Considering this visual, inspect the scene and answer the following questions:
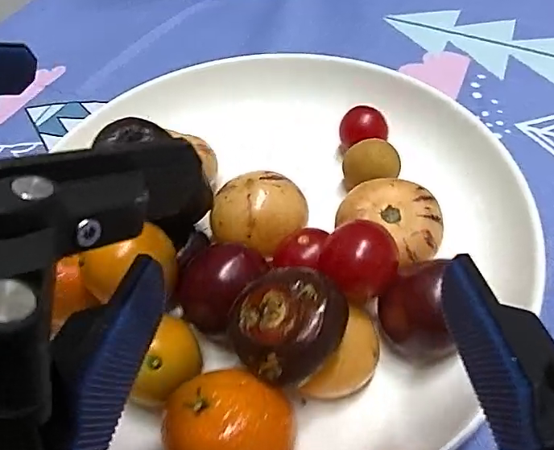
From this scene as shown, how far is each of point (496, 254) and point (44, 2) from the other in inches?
21.16

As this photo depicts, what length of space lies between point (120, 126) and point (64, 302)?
0.077m

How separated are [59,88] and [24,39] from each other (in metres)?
0.126

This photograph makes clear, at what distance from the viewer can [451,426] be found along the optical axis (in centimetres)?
15.2

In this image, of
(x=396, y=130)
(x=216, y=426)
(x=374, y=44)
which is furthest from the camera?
(x=374, y=44)

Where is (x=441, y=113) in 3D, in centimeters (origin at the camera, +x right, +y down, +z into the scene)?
(8.8, -5.8, 25.0)

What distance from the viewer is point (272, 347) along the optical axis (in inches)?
6.13

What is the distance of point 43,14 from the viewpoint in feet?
1.547

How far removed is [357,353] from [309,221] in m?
0.089

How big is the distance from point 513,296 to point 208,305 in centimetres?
12.0

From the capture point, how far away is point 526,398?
7.4 cm

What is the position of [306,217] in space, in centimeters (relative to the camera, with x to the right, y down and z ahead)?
(1.3, -0.3, 22.6)

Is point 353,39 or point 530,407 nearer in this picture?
point 530,407

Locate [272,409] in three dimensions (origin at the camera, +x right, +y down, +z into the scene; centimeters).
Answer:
(-0.2, 6.1, 15.4)

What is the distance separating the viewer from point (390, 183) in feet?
0.696

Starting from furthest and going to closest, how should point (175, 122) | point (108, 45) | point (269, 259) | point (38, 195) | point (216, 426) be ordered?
point (108, 45), point (175, 122), point (269, 259), point (216, 426), point (38, 195)

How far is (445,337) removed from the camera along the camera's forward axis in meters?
0.171

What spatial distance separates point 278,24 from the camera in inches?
15.60

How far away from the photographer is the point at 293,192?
0.726 ft

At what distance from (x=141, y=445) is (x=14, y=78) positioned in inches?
5.72

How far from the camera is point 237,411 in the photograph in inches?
5.87

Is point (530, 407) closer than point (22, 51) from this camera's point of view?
Yes

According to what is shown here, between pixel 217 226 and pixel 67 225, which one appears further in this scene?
pixel 217 226
